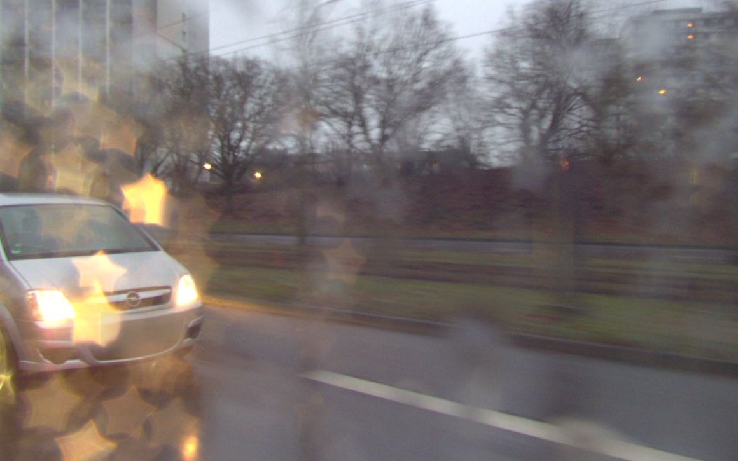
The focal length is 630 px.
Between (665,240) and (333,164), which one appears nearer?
(665,240)

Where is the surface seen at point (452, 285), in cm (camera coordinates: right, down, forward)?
(139, 89, 1059)

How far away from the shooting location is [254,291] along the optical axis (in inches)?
388

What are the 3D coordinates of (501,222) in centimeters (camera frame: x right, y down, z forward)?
(641, -37, 3080)

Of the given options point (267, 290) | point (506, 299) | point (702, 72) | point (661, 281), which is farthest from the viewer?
point (702, 72)

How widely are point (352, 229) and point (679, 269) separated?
23163mm

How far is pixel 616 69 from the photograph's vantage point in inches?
1221

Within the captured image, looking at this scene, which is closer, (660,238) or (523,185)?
(660,238)

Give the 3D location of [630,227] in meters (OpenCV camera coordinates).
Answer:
(11.19, -0.13, 27.22)

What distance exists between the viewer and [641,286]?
10.0 metres

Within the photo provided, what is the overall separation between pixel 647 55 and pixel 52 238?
26.4 metres

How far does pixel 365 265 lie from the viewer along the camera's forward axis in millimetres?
14334

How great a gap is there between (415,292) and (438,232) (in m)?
22.1

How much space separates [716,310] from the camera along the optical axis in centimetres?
790

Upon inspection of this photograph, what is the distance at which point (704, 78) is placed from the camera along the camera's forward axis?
25261 mm

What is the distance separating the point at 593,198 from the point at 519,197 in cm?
393

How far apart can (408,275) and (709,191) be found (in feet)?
71.7

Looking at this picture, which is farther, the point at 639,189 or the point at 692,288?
the point at 639,189

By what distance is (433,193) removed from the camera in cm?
3623

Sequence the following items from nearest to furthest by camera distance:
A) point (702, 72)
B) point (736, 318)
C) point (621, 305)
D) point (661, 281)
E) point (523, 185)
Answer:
point (736, 318) → point (621, 305) → point (661, 281) → point (702, 72) → point (523, 185)

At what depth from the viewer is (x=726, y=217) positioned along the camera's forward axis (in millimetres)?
25653

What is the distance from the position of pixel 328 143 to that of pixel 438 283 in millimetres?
38381

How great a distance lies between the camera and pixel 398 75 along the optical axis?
35.7 meters
